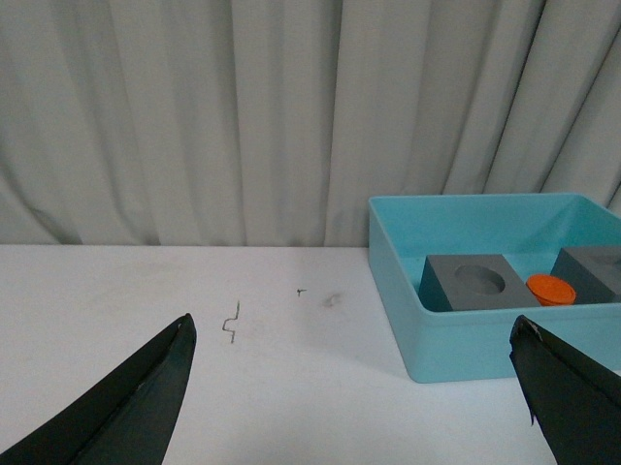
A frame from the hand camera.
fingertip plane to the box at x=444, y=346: 7.2 inches
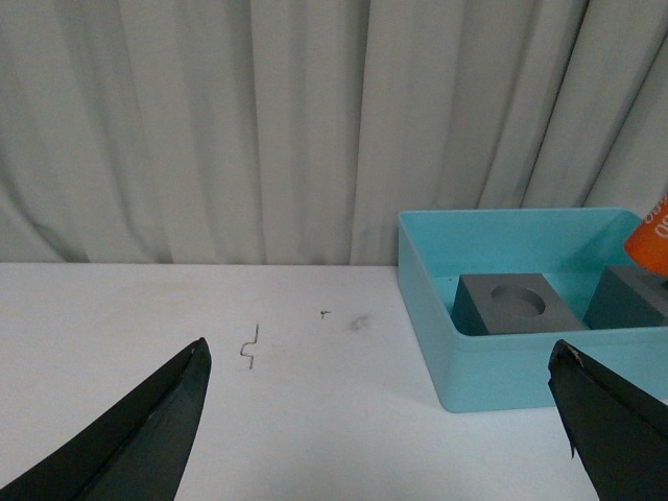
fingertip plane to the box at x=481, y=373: 7.2 inches
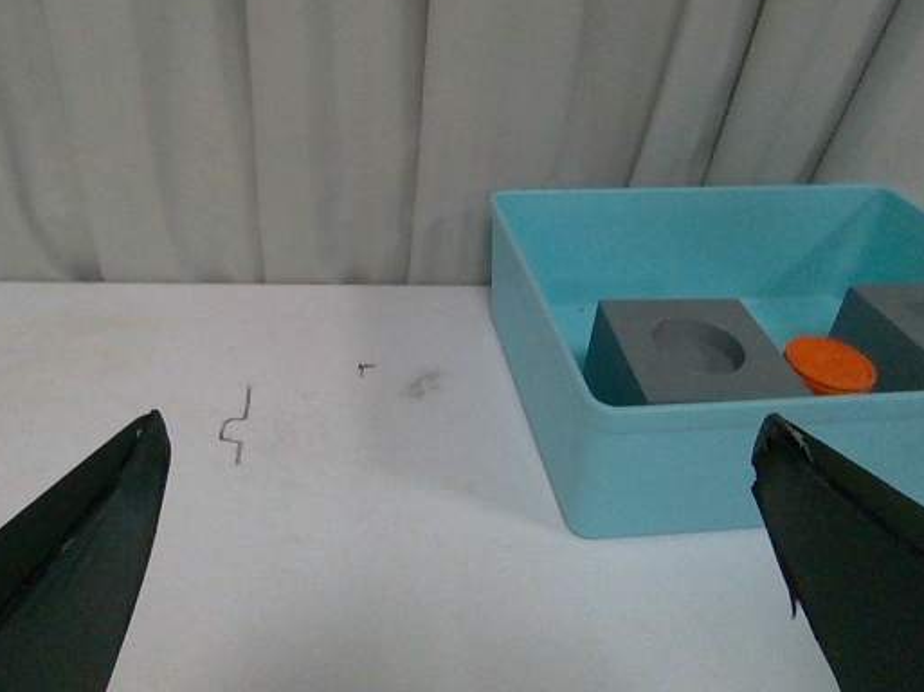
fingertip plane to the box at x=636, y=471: 7.2 inches
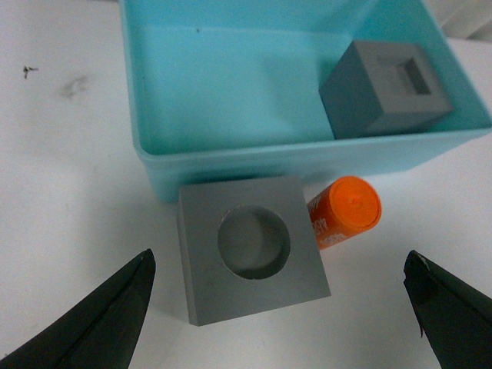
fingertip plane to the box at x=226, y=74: 11.7 inches
